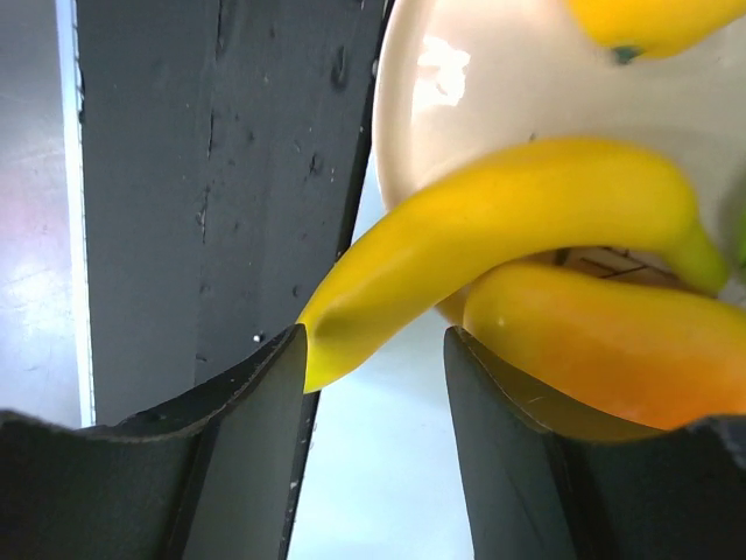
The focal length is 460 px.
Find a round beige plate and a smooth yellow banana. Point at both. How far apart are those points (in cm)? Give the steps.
Round beige plate: pixel (480, 76), depth ~ 15.3 cm
Smooth yellow banana: pixel (553, 193), depth ~ 12.8 cm
Offset in the image plane ~ 4.7 cm
Depth offset = 15.3 - 12.8 = 2.5 cm
Straight-line distance = sqrt(offset in the image plane**2 + depth offset**2) = sqrt(4.7**2 + 2.5**2) = 5.3 cm
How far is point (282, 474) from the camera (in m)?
0.110
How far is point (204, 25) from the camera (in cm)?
16.6
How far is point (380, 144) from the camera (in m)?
0.162
